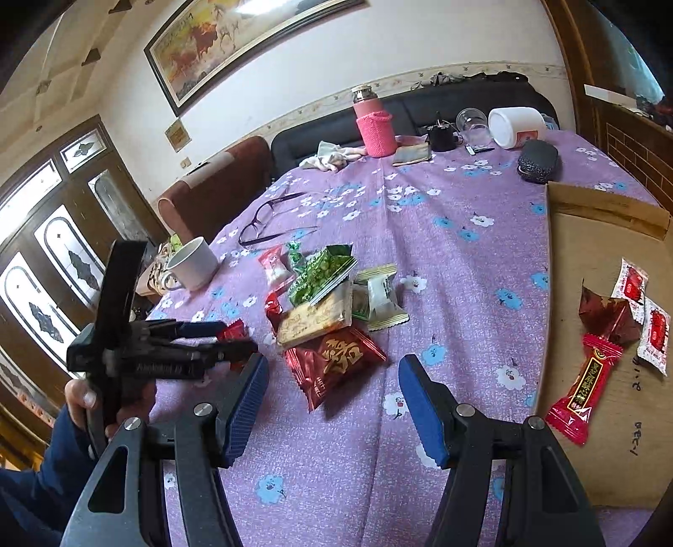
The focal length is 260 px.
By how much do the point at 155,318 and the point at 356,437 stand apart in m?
0.425

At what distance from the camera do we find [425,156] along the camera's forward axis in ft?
1.481

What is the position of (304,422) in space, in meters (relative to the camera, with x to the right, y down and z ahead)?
(-0.021, 0.097, 0.172)

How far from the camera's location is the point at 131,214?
2.432 meters

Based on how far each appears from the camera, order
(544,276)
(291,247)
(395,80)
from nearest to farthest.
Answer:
(544,276), (291,247), (395,80)

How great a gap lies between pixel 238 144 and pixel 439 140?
5.461ft

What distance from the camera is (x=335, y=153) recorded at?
64.1cm

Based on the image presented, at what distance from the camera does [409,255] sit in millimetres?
260

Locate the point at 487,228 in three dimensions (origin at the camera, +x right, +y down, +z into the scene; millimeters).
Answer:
(170, -68, 242)

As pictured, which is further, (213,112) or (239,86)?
(213,112)

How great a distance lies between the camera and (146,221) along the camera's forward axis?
2628 mm

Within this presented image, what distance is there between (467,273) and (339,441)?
175 mm

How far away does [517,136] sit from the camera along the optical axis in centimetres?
32.4

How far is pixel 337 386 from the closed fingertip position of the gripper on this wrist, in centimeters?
6.7

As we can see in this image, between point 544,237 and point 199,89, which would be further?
point 199,89

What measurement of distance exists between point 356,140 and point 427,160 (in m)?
1.142

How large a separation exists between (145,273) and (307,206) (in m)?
2.764

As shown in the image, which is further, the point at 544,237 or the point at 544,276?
the point at 544,237

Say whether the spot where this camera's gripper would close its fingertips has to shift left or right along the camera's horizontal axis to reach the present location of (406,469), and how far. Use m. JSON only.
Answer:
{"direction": "right", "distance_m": 0.043}

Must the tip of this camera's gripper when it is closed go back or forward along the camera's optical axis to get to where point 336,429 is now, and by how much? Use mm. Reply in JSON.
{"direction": "forward", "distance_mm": 31}

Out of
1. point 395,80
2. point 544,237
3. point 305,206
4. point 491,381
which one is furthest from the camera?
point 395,80

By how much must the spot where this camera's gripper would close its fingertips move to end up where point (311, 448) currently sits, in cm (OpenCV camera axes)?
(-1.6, 7.3, 2.5)

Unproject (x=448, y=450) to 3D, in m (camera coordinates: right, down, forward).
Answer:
(0.035, 0.048, 0.061)

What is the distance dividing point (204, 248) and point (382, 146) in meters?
0.451

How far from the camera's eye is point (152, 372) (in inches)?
5.68

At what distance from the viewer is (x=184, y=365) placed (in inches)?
6.19

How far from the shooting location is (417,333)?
0.633ft
